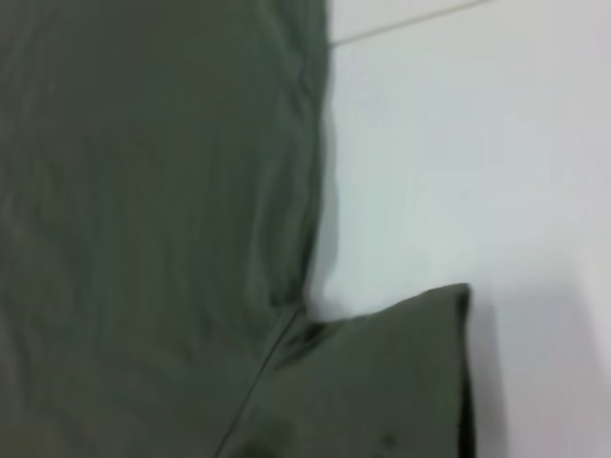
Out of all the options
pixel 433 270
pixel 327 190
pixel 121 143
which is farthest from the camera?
pixel 121 143

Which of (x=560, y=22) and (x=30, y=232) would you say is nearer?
(x=560, y=22)

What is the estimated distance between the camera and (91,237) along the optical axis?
36.2 centimetres

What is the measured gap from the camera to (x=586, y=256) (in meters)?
0.24

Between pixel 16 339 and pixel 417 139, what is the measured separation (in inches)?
10.36

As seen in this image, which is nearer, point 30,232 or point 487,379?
point 487,379

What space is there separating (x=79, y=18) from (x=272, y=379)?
0.36 metres

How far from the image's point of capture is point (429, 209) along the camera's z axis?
27.5 cm

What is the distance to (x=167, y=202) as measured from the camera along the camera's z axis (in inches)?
13.68

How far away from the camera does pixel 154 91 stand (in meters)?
0.40

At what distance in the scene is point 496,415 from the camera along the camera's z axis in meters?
0.23

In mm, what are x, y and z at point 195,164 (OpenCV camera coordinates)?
(-70, -41, 351)

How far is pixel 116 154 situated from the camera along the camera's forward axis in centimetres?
38.5

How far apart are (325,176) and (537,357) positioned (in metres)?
0.14

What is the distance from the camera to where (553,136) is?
0.871 ft

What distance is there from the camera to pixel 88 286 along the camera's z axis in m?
0.34

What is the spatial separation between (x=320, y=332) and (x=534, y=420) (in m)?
0.10

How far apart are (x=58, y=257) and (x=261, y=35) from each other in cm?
19.1

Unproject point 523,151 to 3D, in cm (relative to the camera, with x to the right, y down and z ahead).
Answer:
(9.8, -3.7, 26.8)

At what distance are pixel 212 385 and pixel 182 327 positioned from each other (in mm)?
38

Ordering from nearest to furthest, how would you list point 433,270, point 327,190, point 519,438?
point 519,438 → point 433,270 → point 327,190

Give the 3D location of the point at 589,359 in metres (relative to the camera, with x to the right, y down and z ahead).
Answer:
(0.106, 0.049, 0.222)

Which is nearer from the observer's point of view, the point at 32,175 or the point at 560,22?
the point at 560,22
